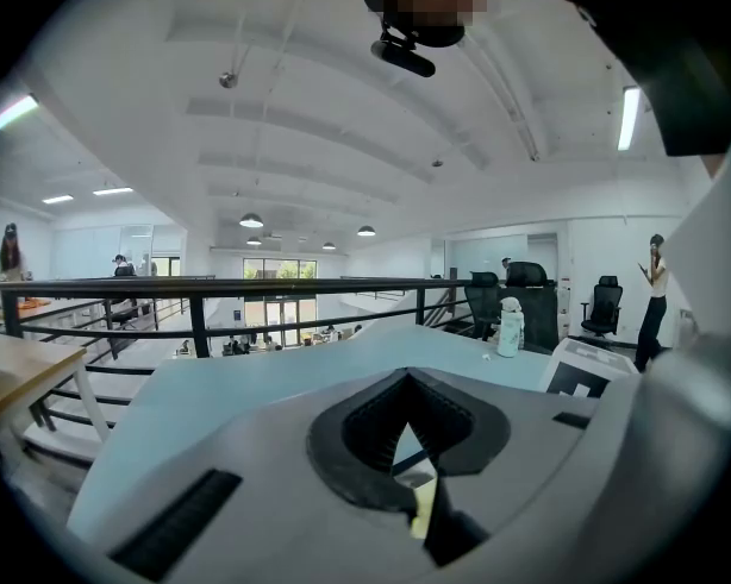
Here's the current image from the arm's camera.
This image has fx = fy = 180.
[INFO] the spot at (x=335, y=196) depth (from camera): 515.6 cm
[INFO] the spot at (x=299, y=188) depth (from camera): 450.2 cm
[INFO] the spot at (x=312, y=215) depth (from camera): 613.3 cm
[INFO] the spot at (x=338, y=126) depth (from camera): 254.6 cm
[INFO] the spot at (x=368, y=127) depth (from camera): 258.5 cm
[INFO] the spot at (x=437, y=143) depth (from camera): 283.0 cm
